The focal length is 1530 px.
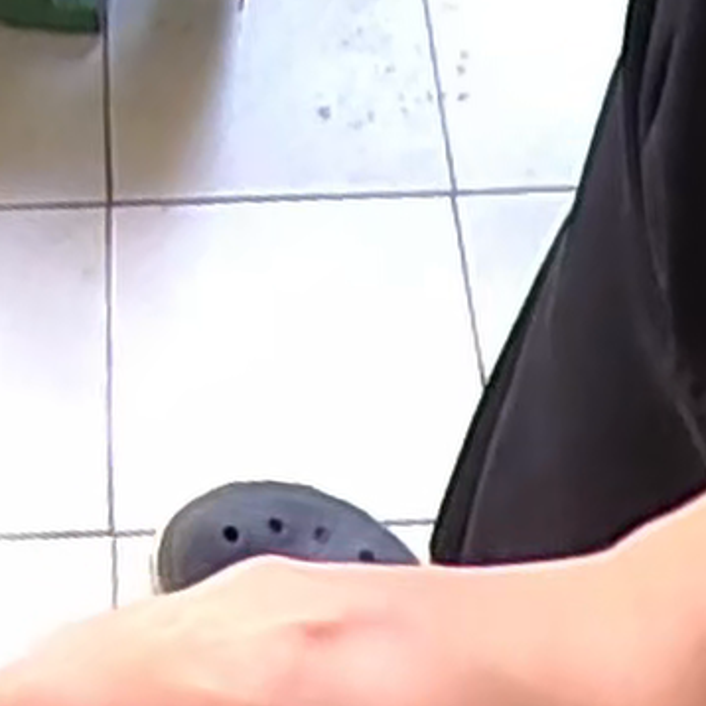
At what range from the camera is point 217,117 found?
2.917ft

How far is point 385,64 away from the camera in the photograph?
91.7 centimetres

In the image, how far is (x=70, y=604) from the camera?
75.2 centimetres

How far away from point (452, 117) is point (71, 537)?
34.2 cm

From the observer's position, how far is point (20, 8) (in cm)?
89.0

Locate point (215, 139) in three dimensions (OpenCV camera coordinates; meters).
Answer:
(-0.080, -0.125, 0.881)

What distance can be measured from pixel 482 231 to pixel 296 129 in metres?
0.124

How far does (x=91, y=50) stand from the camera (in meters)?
0.895

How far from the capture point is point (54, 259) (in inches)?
32.94

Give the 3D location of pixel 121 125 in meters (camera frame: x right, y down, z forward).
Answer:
(-0.133, -0.131, 0.866)

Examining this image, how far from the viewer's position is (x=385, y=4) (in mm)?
929

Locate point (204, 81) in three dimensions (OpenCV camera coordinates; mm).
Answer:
(-89, -162, 900)

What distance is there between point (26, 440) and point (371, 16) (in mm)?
338

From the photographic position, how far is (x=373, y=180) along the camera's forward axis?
34.59 inches

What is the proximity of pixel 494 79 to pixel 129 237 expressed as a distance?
24.0cm

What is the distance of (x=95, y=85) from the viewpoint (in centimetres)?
90.0

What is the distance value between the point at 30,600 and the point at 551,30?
456mm
